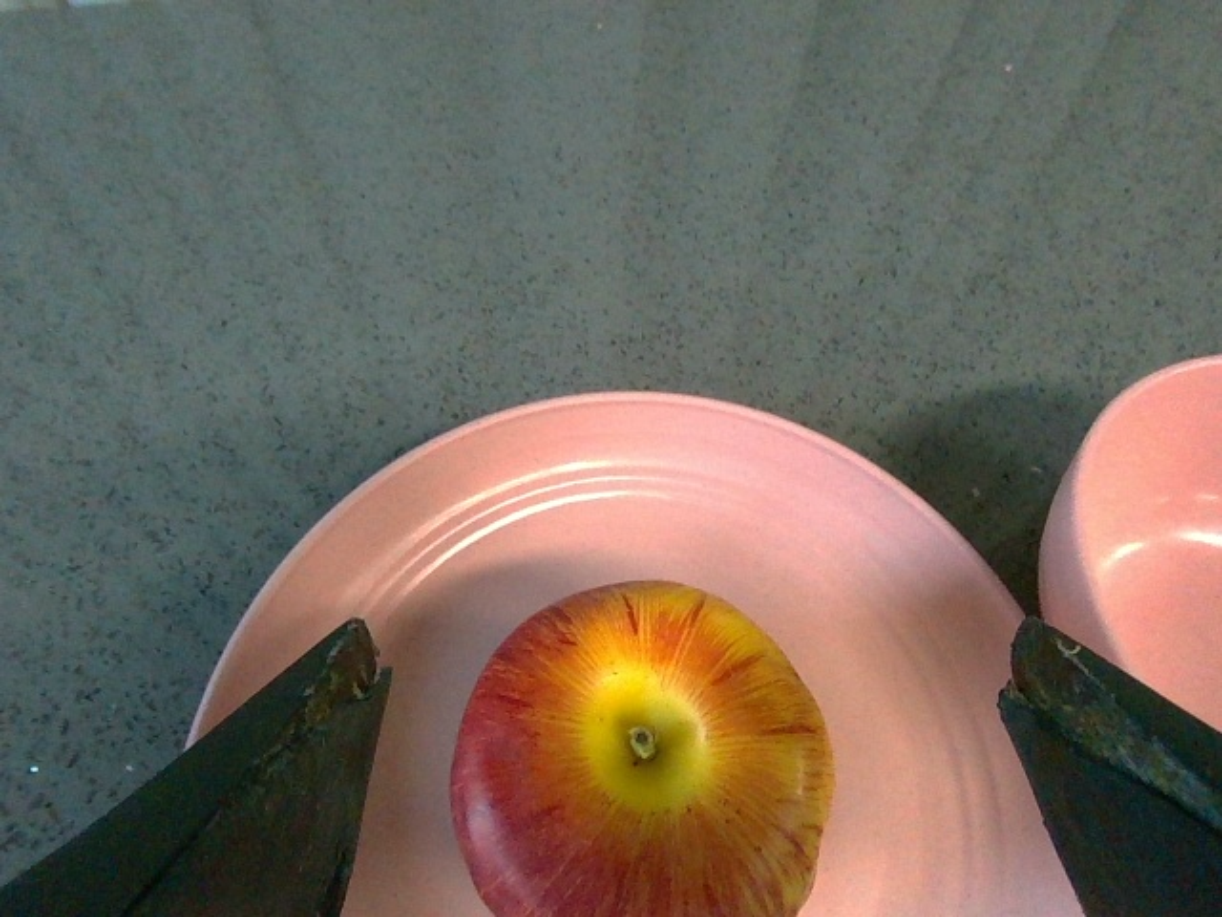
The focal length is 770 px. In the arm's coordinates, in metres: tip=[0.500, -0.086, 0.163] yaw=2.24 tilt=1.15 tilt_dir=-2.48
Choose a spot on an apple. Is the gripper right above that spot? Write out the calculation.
Apple: at (642, 768)
Going straight down, the gripper lands at: (653, 713)
Gap right in the image: about -0.002 m
Gap up in the image: about -0.010 m
Image right, in the arm's axes = (cos(yaw), sin(yaw)) = (cos(2.24), sin(2.24)) = (-0.620, 0.784)
Image up, in the arm's axes = (-sin(yaw), cos(yaw)) = (-0.784, -0.620)
Move = gap right * image right + gap up * image up = -0.002 * (-0.620, 0.784) + (-0.010) * (-0.784, -0.620) = (0.009, 0.005) m
Goal = tip + move = (0.500, -0.086) + (0.009, 0.005) = (0.509, -0.081) m
Distance to move = sqrt(0.009^2 + 0.005^2) = 0.010 m
Lined up (within 0.02 m)? 0.010 < 0.02, so yes
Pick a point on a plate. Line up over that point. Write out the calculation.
Plate: at (545, 501)
Going straight down, the gripper lands at: (653, 713)
Gap right in the image: about -0.024 m
Gap up in the image: about 0.075 m
Image right, in the arm's axes = (cos(yaw), sin(yaw)) = (cos(2.24), sin(2.24)) = (-0.620, 0.784)
Image up, in the arm's axes = (-sin(yaw), cos(yaw)) = (-0.784, -0.620)
Move = gap right * image right + gap up * image up = -0.024 * (-0.620, 0.784) + 0.075 * (-0.784, -0.620) = (-0.044, -0.065) m
Goal = tip + move = (0.500, -0.086) + (-0.044, -0.065) = (0.456, -0.151) m
Distance to move = sqrt((-0.044)^2 + (-0.065)^2) = 0.078 m
Lined up before the move (within 0.02 m)? 0.078 >= 0.02, so no
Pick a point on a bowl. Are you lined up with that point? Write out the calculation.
Bowl: at (1131, 545)
Going straight down, the gripper lands at: (653, 713)
Gap right in the image: about 0.147 m
Gap up in the image: about 0.070 m
Image right, in the arm's axes = (cos(yaw), sin(yaw)) = (cos(2.24), sin(2.24)) = (-0.620, 0.784)
Image up, in the arm's axes = (-sin(yaw), cos(yaw)) = (-0.784, -0.620)
Move = gap right * image right + gap up * image up = 0.147 * (-0.620, 0.784) + 0.070 * (-0.784, -0.620) = (-0.146, 0.072) m
Goal = tip + move = (0.500, -0.086) + (-0.146, 0.072) = (0.354, -0.014) m
Distance to move = sqrt((-0.146)^2 + 0.072^2) = 0.163 m
Lined up (within 0.02 m)? 0.163 >= 0.02, so no
